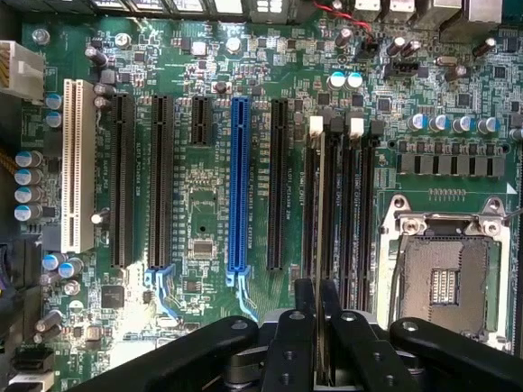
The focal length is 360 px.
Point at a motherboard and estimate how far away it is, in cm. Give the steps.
Pixel: (227, 163)
Edges: (41, 203), (520, 180)
Apparent span = sqrt((520 - 41)^2 + (203 - 180)^2) = 480 px
Actual span: about 26.2 cm
Depth = focal length * actual span / apparent span = 360 * 26.2 / 480 = 19.6 cm
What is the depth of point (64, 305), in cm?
18.7
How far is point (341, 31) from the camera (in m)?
0.181
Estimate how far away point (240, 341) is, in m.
0.094
